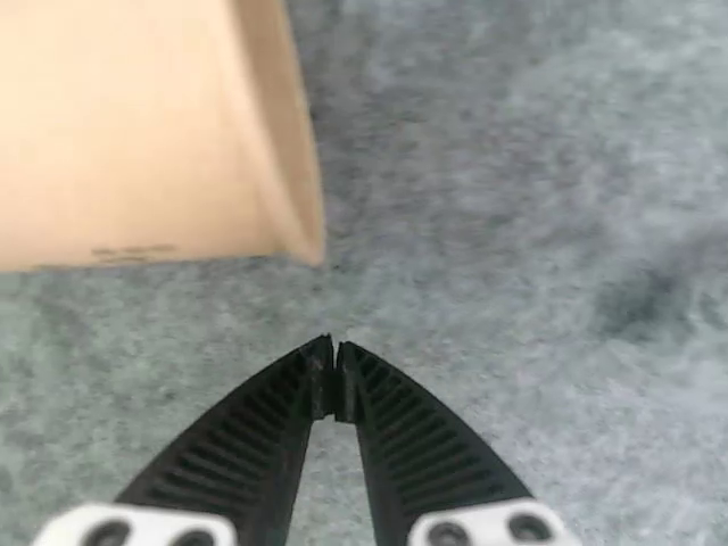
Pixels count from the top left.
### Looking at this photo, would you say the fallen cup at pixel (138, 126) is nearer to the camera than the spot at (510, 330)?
yes

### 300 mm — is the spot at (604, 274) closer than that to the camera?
yes

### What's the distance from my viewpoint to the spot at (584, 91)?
about 14.1 cm

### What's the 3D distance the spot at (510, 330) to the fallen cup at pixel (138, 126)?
about 12.0 cm

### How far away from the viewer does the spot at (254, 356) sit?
about 14.3 cm

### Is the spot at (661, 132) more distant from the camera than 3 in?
yes

